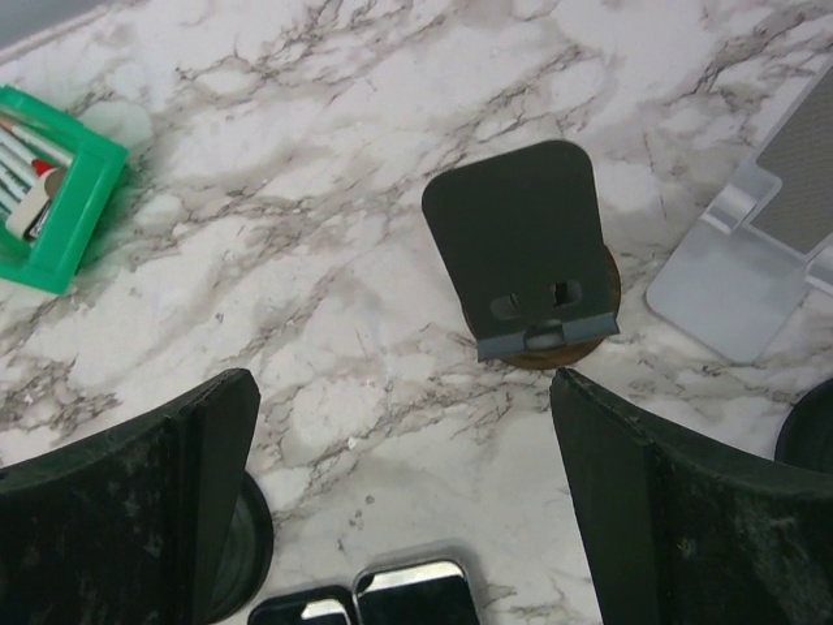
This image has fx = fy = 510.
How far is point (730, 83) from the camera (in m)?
0.29
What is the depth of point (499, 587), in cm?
29.7
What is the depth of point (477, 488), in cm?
30.6
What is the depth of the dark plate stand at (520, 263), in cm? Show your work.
True span ~ 6.7 cm
Endpoints: (453, 284), (603, 239)
Span in pixels = sqrt((603 - 453)**2 + (284 - 239)**2) = 157 px
Distance = focal length * true span / span in pixels = 510 * 6.7 / 157 = 21.8 cm
